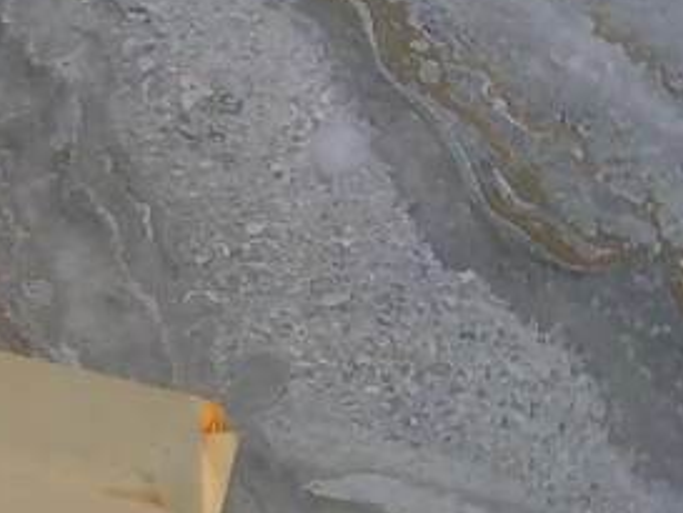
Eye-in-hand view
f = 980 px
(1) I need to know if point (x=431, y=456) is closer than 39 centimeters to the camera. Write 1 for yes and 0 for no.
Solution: 1
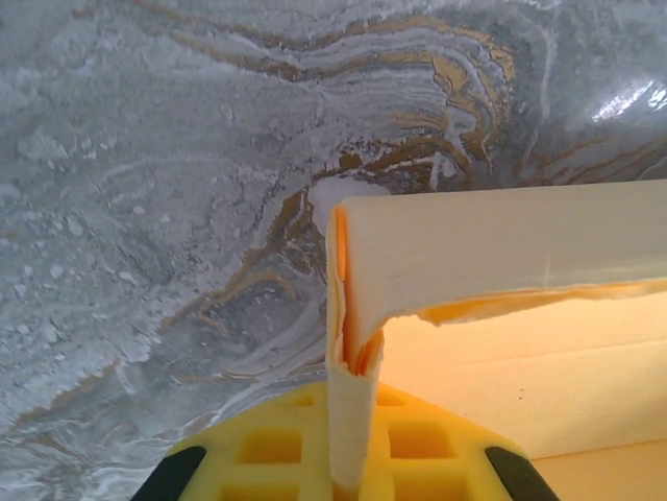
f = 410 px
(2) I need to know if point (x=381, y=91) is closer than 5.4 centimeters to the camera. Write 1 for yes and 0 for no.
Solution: 0
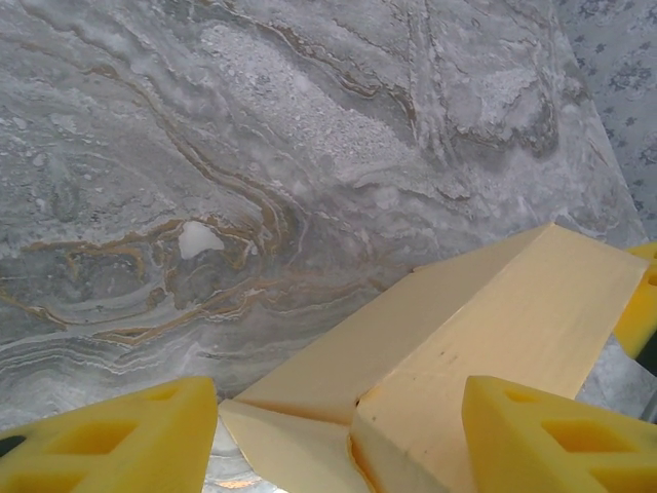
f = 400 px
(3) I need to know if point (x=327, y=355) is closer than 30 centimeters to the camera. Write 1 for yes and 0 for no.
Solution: 1
